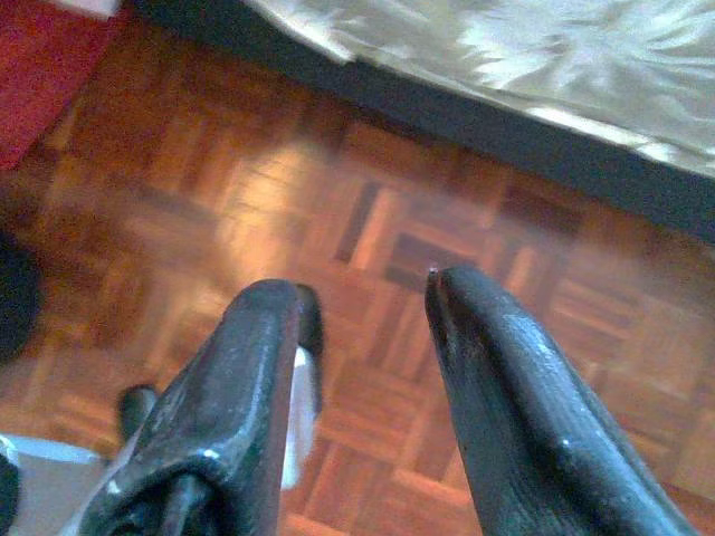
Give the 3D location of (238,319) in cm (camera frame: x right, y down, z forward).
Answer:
(-1.9, 0.9, 7.4)

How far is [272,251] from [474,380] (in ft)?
2.07

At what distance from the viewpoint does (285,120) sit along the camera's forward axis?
666mm

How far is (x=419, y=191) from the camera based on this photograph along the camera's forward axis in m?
0.68

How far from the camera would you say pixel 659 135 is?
0.46 m

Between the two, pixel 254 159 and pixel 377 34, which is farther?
pixel 254 159

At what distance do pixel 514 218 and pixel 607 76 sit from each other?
11.19 inches

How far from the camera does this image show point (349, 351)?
691 millimetres

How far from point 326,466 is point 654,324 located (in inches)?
21.83

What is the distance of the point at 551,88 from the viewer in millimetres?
461

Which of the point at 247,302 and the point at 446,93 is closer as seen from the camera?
the point at 247,302

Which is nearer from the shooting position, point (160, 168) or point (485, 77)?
point (485, 77)

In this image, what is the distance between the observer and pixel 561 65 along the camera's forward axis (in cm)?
42.3

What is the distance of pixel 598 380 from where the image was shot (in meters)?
0.70

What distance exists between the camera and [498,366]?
0.215 ft

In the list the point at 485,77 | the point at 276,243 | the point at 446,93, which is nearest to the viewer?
the point at 485,77

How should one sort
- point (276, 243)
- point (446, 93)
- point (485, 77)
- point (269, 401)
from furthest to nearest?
point (276, 243) > point (446, 93) > point (485, 77) > point (269, 401)

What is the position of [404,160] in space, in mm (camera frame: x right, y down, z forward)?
(72, -161, 673)

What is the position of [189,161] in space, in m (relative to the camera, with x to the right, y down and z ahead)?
(-0.252, -0.161, 0.676)

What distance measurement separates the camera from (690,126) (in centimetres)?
43.0

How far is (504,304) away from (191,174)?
2.230 ft

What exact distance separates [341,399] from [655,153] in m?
0.53

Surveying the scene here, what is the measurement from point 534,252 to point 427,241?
0.540 ft
